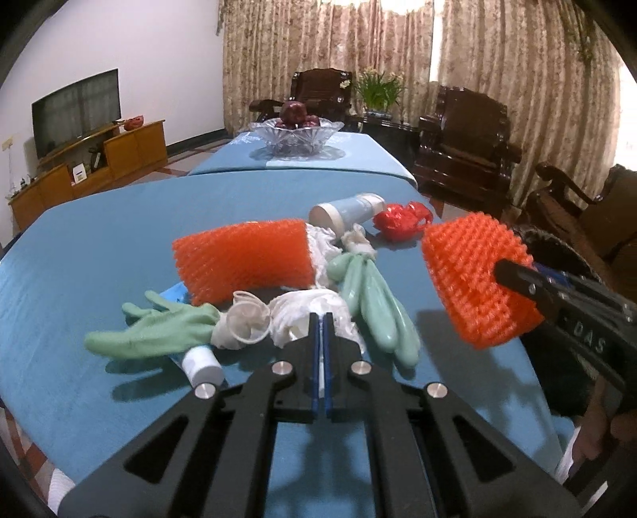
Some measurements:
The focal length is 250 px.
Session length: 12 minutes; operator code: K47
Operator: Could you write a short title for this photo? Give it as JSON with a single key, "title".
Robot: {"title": "Gloves and Netted Bundles on a Blue Tabletop"}
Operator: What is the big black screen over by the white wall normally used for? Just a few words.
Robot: Watching shows and films
Operator: The green rubber glove seen at (x=155, y=331): more than 6.3 centimeters from the lens or not? (Y/N)
Robot: Y
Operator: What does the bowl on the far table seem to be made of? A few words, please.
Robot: Clear glass or crystal-like plastic
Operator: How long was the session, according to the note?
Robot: The session lasted 12 minutes.
